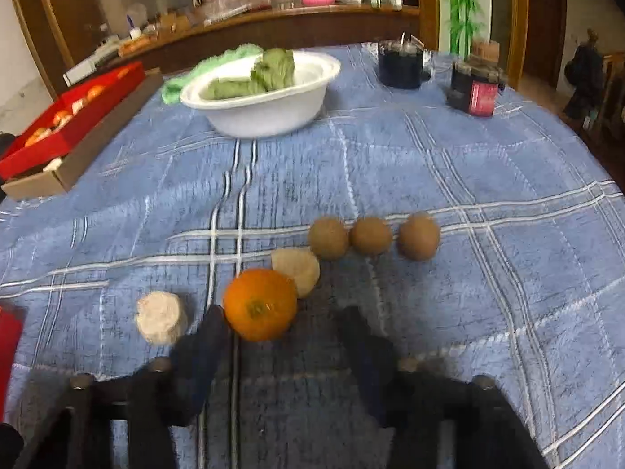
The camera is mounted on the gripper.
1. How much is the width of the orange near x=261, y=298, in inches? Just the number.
1.2
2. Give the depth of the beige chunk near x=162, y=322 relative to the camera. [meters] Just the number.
0.122
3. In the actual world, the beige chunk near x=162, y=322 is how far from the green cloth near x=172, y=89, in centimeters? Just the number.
37.6
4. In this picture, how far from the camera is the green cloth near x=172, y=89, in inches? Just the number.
13.8
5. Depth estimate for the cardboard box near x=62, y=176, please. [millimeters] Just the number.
249
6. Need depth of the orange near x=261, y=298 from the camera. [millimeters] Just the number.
111
